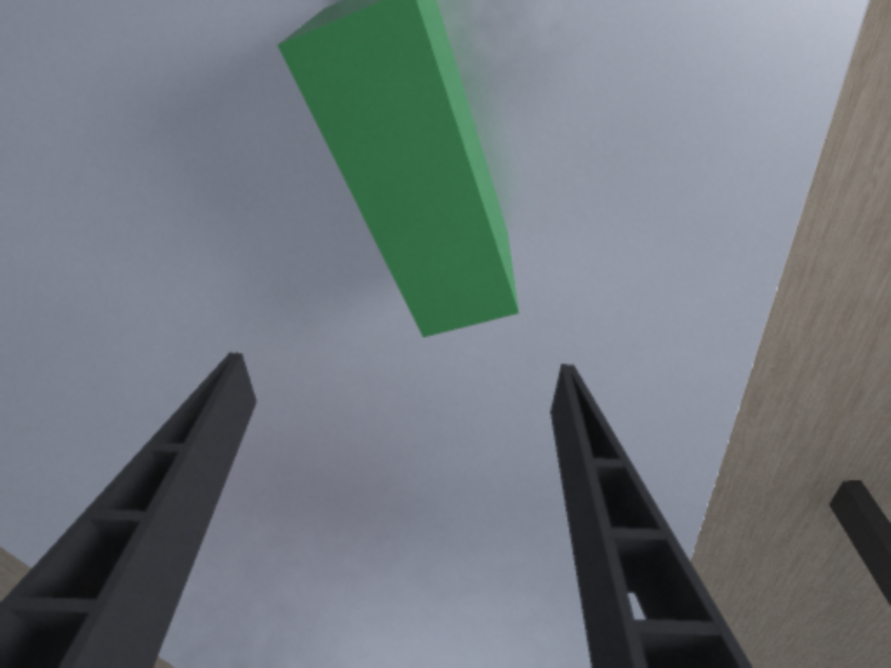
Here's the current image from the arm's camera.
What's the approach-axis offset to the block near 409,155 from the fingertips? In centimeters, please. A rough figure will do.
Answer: 6 centimeters
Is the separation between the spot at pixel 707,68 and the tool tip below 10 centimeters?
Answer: nope
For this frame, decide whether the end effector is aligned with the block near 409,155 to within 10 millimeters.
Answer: nope
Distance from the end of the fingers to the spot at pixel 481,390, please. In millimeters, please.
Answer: 183 millimeters
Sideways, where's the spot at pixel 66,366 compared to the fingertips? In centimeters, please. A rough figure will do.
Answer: left by 21 centimeters
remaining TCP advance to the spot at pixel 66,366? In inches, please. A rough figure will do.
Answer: 5 inches
